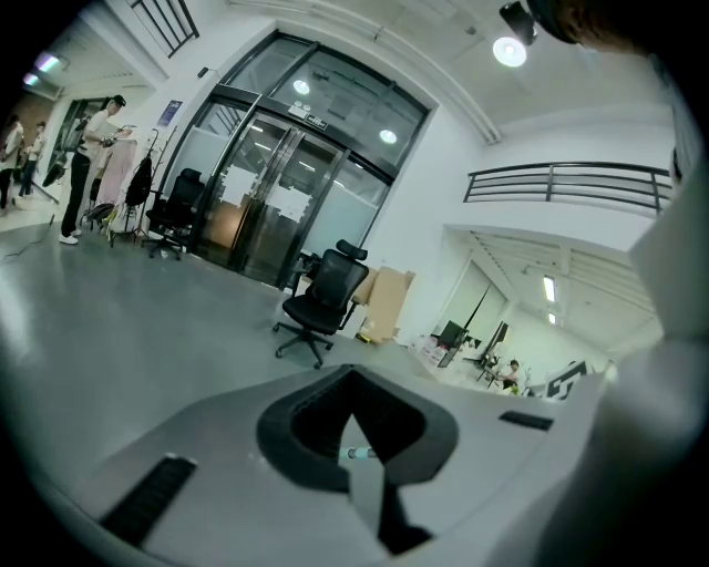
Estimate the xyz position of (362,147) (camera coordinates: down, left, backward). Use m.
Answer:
(-2.192, -0.123, -2.266)

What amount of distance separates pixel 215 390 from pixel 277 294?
1.836 metres

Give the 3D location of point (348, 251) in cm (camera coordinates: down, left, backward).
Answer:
(-33.3, 7.2, -175.6)

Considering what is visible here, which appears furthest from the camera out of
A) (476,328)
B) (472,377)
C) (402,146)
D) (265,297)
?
(476,328)

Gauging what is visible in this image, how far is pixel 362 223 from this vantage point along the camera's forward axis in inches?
109.44

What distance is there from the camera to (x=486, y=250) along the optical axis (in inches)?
131.75

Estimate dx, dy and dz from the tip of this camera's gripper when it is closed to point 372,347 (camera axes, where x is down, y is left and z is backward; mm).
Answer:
(928, -261, -2340)

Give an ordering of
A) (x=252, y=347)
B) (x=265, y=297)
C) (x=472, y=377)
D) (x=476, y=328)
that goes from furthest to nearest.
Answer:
(x=476, y=328)
(x=472, y=377)
(x=265, y=297)
(x=252, y=347)

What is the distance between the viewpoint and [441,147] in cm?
241.6

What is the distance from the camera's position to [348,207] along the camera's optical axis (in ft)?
8.566

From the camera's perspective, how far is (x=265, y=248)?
235.0 centimetres

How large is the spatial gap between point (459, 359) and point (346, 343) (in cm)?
379.4

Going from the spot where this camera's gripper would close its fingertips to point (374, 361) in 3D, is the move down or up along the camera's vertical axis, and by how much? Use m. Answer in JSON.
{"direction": "down", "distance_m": 0.987}

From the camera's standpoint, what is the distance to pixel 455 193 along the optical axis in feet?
9.018

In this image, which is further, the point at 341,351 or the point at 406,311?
the point at 406,311

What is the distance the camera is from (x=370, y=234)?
2.688 m

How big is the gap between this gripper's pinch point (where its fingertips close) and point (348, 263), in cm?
166.2

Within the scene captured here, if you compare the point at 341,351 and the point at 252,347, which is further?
the point at 341,351

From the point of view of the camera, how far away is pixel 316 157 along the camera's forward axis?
2170 mm

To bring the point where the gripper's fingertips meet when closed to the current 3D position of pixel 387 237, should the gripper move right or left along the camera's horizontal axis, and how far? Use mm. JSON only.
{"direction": "right", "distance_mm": 516}

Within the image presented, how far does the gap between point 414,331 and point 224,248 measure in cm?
377.5

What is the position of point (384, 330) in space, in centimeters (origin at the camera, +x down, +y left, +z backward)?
(83.2, -52.0, -283.4)

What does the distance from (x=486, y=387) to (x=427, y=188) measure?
4.573 meters

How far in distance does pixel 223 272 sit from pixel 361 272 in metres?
2.060

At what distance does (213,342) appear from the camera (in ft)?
3.448

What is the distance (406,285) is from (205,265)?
3277 millimetres

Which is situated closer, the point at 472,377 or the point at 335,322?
the point at 335,322
